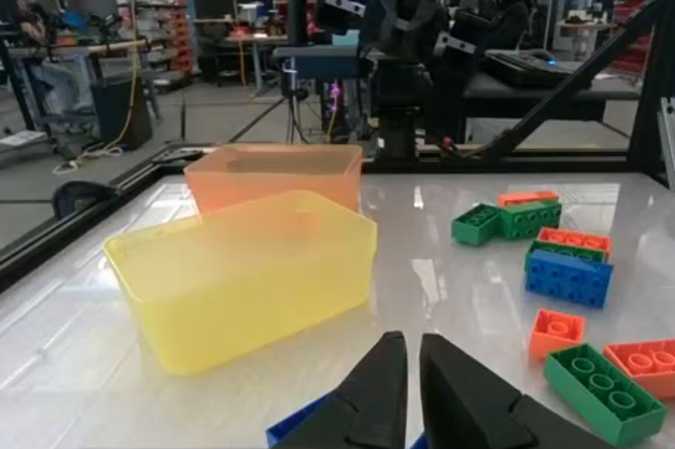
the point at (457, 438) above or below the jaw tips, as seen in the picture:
Below
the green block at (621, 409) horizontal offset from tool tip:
Right 12.5 centimetres
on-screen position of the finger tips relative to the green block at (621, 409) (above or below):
Above
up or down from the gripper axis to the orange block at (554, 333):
Down
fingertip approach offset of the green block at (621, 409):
12.0 centimetres
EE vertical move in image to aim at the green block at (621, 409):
Down
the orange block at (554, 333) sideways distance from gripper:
Right 11.7 centimetres
